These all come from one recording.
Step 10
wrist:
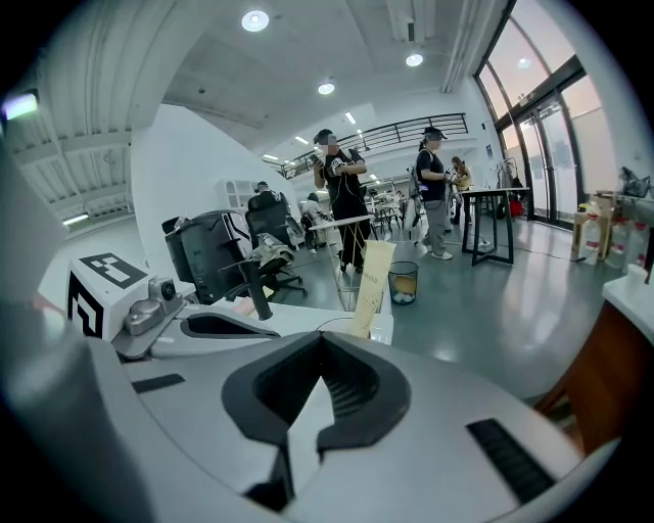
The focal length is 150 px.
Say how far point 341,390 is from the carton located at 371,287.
about 11.3 centimeters

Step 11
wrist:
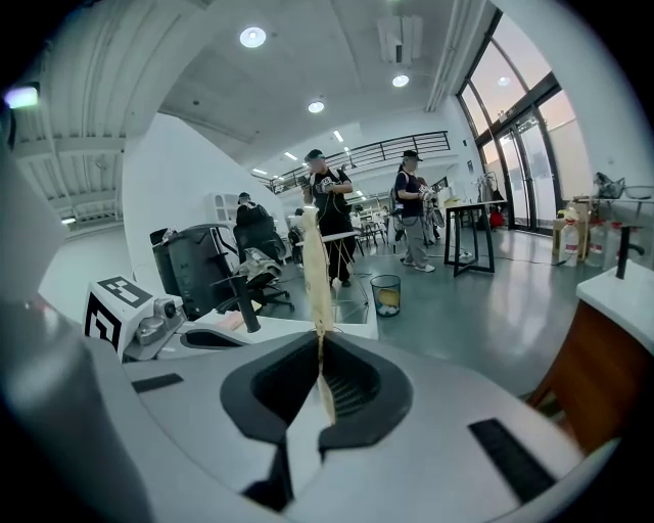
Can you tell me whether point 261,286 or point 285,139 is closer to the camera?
point 261,286

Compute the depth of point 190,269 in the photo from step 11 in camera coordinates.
about 124.1 centimeters

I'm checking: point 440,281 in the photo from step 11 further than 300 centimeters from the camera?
no

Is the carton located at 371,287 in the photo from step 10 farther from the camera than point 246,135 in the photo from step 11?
no

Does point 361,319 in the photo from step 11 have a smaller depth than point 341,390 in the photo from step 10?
no

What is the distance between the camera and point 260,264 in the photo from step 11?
about 137.0 centimeters

